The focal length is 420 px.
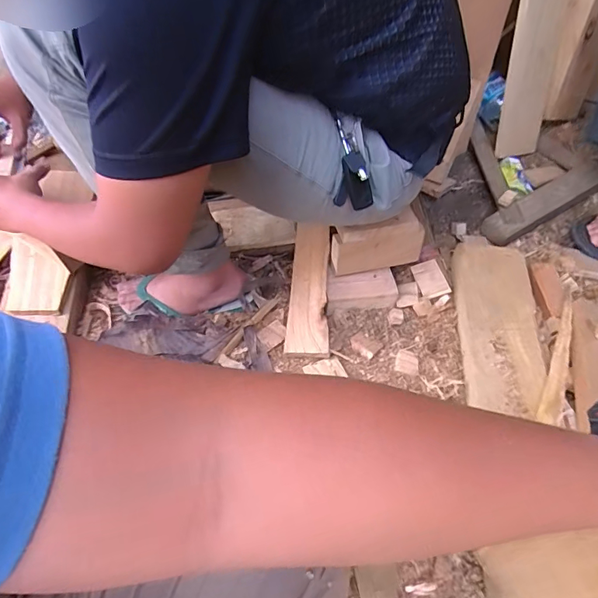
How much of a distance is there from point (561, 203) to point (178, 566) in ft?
3.08

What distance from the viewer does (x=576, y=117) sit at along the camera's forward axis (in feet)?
3.32

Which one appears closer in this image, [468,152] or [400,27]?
[400,27]

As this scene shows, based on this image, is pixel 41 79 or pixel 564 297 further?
pixel 564 297

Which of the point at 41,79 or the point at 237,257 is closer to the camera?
the point at 41,79

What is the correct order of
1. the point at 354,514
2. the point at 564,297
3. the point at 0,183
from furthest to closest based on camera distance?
the point at 564,297, the point at 0,183, the point at 354,514

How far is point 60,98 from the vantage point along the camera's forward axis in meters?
0.42

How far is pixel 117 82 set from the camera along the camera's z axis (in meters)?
0.35

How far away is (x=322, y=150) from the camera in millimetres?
501

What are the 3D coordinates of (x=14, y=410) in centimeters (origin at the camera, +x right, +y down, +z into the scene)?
(-9.7, 3.8, 14.3)

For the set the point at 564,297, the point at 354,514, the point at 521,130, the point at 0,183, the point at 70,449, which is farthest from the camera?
the point at 521,130

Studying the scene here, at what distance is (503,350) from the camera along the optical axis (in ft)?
2.13

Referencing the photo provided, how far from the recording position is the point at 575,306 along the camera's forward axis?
2.298 feet

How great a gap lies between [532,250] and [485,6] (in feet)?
1.60

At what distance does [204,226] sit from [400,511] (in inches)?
19.67

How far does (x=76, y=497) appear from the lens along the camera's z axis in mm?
146

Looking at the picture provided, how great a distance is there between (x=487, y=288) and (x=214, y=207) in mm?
533

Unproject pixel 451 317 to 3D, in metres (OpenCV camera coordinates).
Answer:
(0.268, 0.032, 0.736)

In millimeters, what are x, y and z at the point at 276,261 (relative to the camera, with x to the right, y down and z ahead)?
(-44, -73, 816)

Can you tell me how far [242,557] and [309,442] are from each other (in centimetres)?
6.1

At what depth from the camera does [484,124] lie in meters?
1.00

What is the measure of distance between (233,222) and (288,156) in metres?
0.33

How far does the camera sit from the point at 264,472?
176mm
